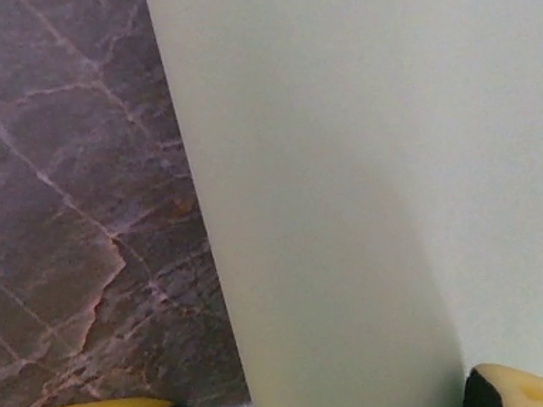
Question: Using depth, how far is the spot at <471, 305> from the spot at <471, 127>?
Options: 1.2 in | 2.5 in
Answer: 1.2 in

Question: Give me the range from the camera to the spot at <300, 168>.
Options: 5.4 in | 3.2 in | 1.9 in | 1.1 in
Answer: 3.2 in

Question: Give me the range from the camera to the spot at <424, 340>.
Options: 1.7 in | 3.6 in
Answer: 3.6 in

Question: Based on this photo, what's the distance between the spot at <424, 340> and the spot at <501, 177>?
Options: 0.6 in | 1.2 in
Answer: 1.2 in

Question: Let me know the depth of the spot at <471, 127>.
Options: 0.7 in | 3.2 in | 7.0 in | 1.5 in
Answer: 3.2 in

Question: I'm wondering how far the spot at <37, 400> is from the spot at <300, 168>.
Options: 0.6 in | 4.0 in | 2.1 in | 1.1 in
Answer: 2.1 in

